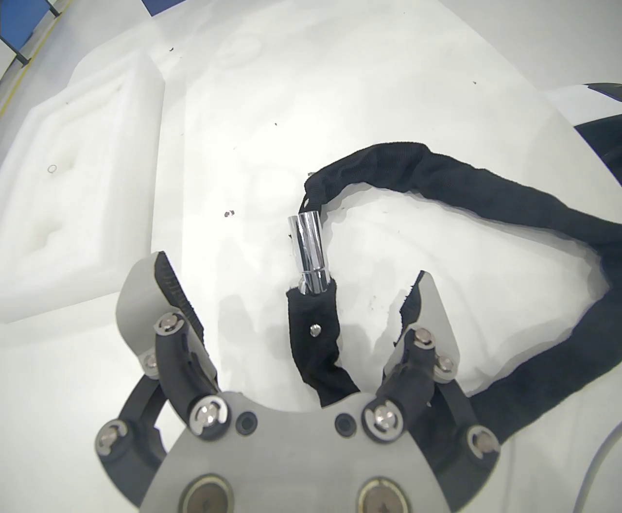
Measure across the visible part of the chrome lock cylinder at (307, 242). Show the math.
Actual span ≈ 4.7 cm
Opposite edges: (303, 212), (316, 294)
Apparent span = √((316 − 303)² + (294 − 212)²) = 83 px
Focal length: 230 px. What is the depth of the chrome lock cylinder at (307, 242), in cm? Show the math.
Distance from the camera = focal length × actual span ÷ apparent span = 230 × 4.7 ÷ 83 = 13.0 cm
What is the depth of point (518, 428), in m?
0.099
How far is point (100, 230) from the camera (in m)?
0.171
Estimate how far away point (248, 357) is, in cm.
15.0
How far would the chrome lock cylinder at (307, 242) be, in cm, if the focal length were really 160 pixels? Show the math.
Distance from the camera = focal length × actual span ÷ apparent span = 160 × 4.7 ÷ 83 = 9.1 cm
